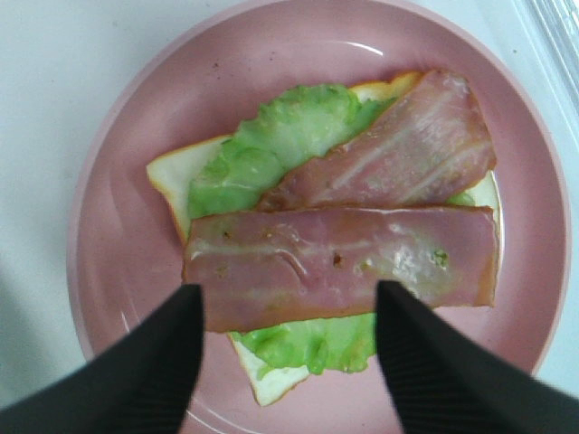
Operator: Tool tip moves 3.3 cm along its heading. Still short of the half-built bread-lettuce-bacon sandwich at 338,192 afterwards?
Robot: yes
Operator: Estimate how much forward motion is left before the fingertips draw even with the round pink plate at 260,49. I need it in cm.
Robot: 9.5 cm
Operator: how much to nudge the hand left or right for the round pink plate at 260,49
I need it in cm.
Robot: left: 1.0 cm
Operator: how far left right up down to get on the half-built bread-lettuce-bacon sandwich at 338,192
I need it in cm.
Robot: right: 2.1 cm / up: 1.3 cm
